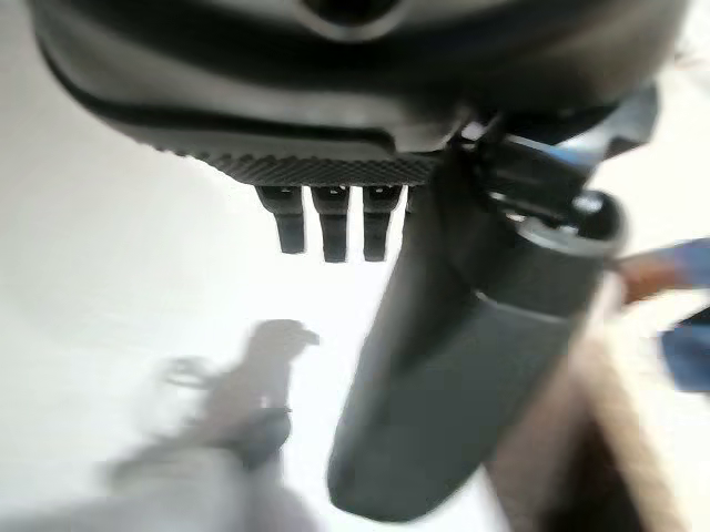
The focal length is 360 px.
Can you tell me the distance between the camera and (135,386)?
397 millimetres

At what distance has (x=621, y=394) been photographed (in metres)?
0.303

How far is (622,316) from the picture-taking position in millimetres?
320

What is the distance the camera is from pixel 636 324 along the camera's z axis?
326mm

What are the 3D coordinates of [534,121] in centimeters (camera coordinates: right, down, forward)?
(2.4, -2.0, 5.1)

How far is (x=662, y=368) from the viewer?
0.365 meters

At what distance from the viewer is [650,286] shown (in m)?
0.344

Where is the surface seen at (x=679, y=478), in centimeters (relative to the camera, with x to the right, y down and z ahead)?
(29.0, 20.0, 33.1)

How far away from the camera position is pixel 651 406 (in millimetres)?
349

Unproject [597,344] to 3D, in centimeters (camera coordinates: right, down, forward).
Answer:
(20.8, 7.4, 32.4)

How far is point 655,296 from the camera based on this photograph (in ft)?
1.090

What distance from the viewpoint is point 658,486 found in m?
0.305
